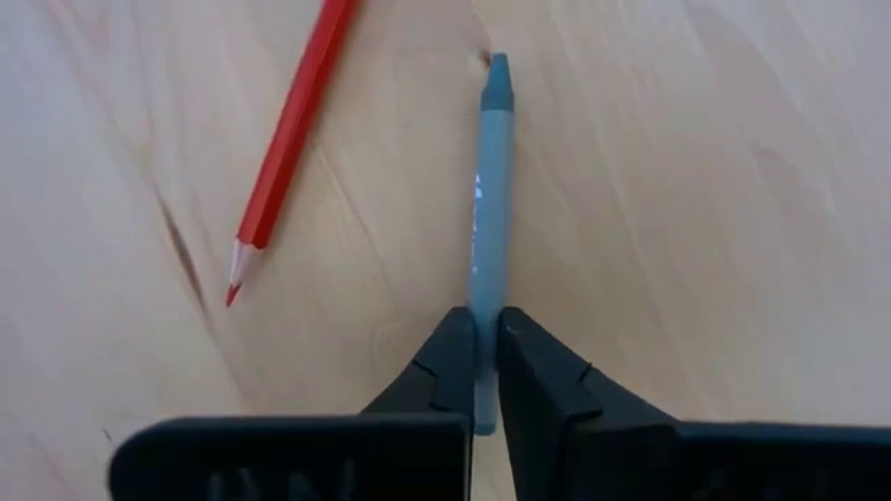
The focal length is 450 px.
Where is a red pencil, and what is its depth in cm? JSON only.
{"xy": [329, 32], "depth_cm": 9.6}
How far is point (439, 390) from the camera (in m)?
0.066
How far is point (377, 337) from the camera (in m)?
0.102
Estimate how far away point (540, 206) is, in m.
0.100
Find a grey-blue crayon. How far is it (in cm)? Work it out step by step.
Pixel: (487, 280)
Edge pixels: (478, 433), (501, 55)
Size in pixels = √((501 − 478)² + (433 − 55)²) = 379 px
Real size ≈ 8.4 cm
Distance from the camera = focal length × real size ÷ size in pixels = 450 × 8.4 ÷ 379 = 10.0 cm
